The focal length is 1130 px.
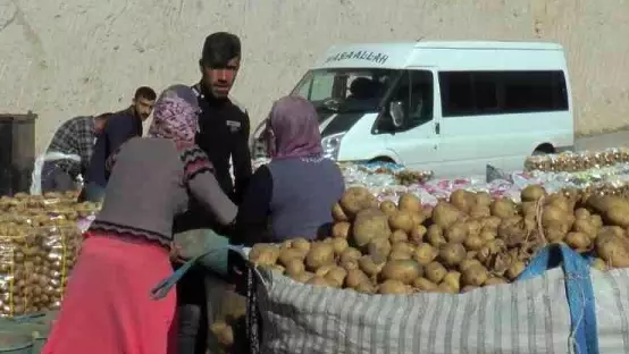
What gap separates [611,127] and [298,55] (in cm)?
1240

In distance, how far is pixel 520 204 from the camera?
4.30m

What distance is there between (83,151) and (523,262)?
26.3 ft

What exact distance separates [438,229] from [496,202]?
1.51 ft

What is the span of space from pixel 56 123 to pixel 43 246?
10303 mm

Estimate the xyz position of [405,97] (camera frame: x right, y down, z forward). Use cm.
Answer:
(125, -110, 1565)

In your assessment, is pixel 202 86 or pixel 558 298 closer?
pixel 558 298

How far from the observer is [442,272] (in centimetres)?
337

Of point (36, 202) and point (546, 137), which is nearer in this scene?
point (36, 202)

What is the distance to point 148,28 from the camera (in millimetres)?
19345

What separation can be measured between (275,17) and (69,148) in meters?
11.7

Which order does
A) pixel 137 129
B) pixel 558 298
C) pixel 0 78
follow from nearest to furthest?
pixel 558 298, pixel 137 129, pixel 0 78

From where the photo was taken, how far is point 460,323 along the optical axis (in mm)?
2870

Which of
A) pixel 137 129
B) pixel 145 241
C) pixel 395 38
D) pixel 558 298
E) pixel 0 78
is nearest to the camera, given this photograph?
pixel 558 298

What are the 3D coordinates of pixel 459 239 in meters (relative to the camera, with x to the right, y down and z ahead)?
(0.46, 0.20, 3.63)

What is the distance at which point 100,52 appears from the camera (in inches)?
727

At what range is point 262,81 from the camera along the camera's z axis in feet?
70.9

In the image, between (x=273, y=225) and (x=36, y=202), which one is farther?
(x=36, y=202)

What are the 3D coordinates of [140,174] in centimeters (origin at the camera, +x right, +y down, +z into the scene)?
(-80, -1, 516)

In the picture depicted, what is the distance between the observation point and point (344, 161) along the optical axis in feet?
45.0

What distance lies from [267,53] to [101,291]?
16839 mm

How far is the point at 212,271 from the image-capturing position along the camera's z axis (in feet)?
18.5

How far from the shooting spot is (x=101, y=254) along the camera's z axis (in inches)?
203
